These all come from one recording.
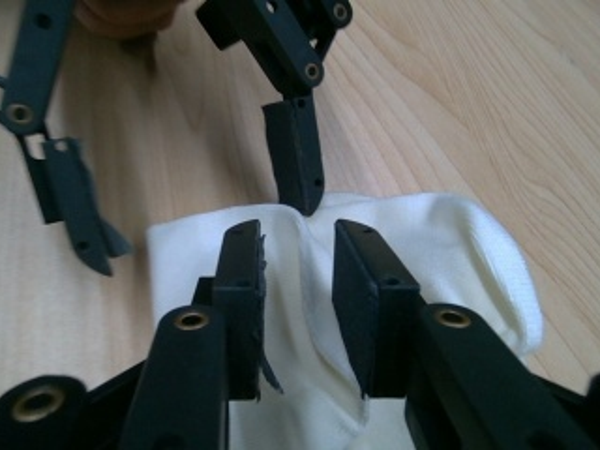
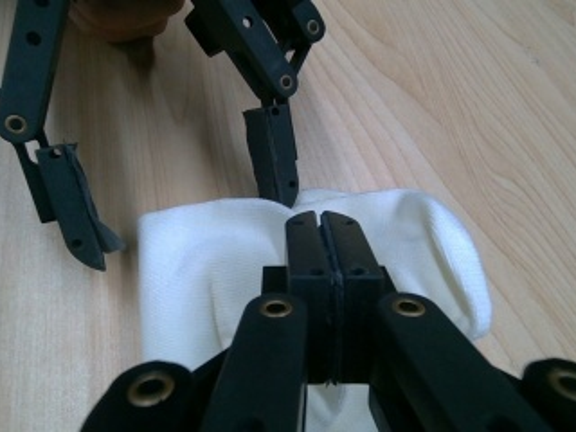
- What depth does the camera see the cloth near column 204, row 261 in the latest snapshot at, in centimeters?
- 10.3 cm
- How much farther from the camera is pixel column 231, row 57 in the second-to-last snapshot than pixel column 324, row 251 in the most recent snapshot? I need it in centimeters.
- 11.4 cm
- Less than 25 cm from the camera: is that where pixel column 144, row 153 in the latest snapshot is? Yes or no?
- yes
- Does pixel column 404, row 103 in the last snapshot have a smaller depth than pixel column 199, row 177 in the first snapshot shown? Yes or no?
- no
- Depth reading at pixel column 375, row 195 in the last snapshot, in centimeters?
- 13.2 cm
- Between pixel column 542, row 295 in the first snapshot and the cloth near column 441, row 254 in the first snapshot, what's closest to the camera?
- the cloth near column 441, row 254 in the first snapshot
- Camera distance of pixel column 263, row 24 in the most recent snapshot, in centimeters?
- 12.7 cm
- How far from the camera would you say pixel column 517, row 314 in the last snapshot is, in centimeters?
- 16.4 cm
